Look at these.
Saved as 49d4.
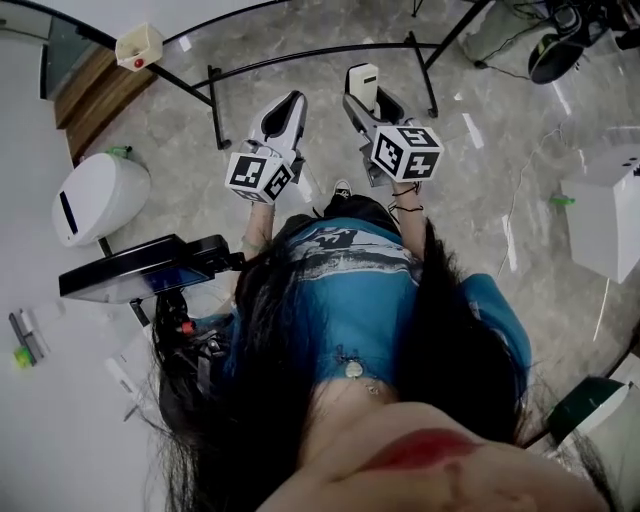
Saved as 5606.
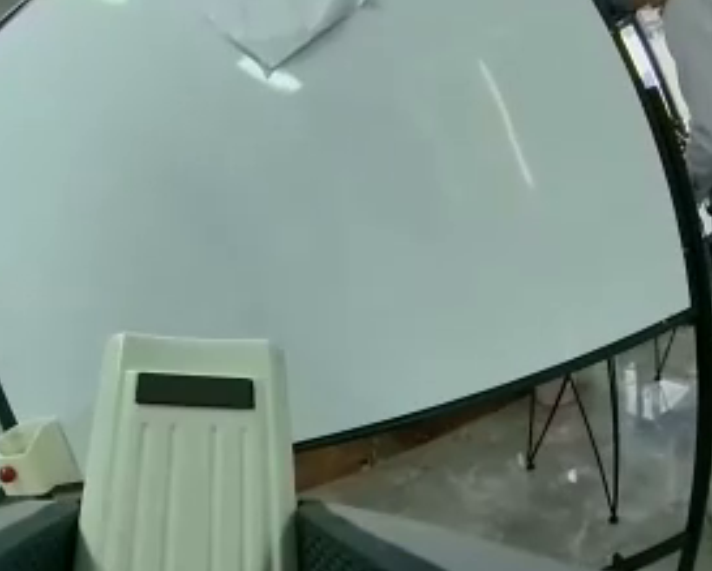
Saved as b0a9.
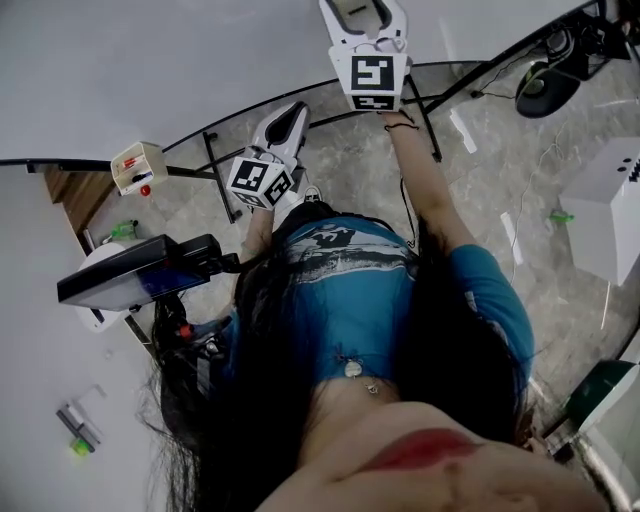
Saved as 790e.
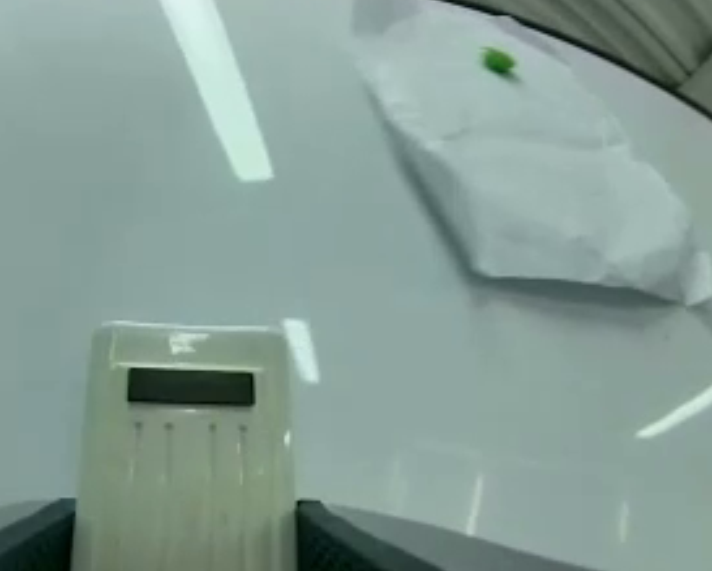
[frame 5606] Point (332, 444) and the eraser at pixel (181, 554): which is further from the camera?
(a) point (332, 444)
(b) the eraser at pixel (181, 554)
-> a
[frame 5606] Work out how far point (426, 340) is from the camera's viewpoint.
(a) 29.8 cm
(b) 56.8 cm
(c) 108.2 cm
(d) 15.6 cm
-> b
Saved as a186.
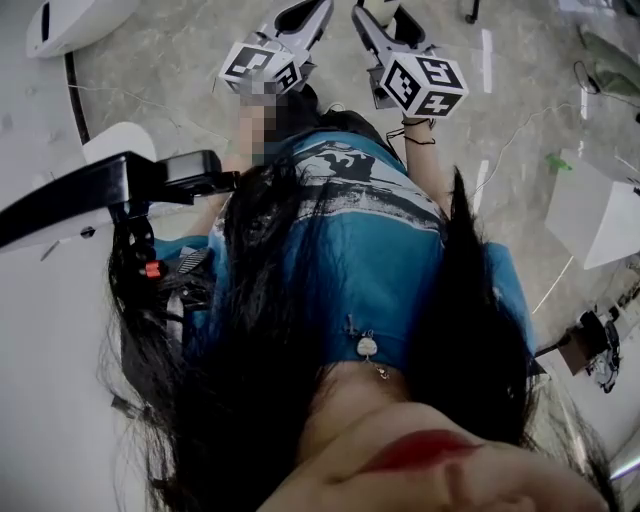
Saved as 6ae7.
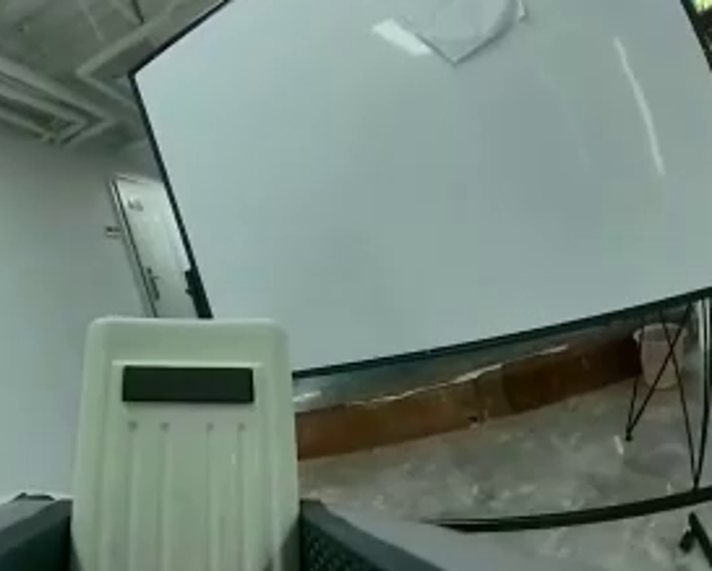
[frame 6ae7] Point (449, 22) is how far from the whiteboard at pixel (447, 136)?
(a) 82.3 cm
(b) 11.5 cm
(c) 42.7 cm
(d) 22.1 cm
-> d
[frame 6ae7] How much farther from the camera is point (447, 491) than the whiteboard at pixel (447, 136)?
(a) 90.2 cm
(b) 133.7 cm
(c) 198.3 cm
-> a
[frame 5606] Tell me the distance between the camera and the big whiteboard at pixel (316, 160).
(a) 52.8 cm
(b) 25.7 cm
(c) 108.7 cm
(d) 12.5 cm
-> a
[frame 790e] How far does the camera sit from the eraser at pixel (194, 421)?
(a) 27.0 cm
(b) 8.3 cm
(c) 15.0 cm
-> b
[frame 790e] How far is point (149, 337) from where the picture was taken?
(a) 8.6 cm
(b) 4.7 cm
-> a
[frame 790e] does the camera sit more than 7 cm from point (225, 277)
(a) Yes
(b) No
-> a
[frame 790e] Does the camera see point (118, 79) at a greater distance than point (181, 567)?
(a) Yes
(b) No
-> a
